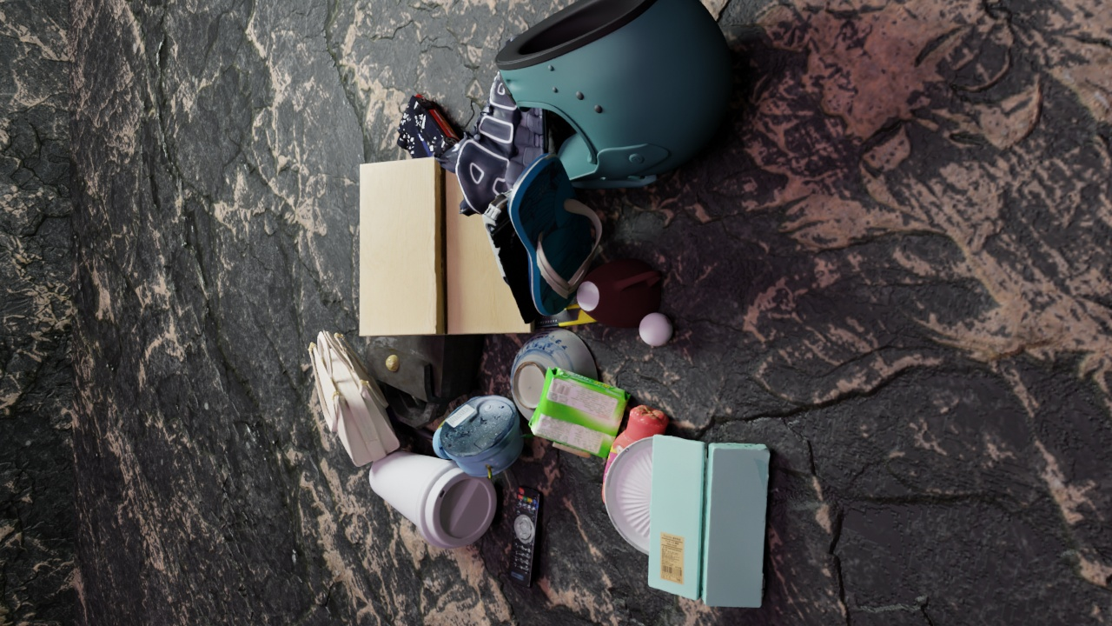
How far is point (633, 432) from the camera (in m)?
0.96
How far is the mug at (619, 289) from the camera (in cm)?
96.5
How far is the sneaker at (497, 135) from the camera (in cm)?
104.5
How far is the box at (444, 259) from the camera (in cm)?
112.0
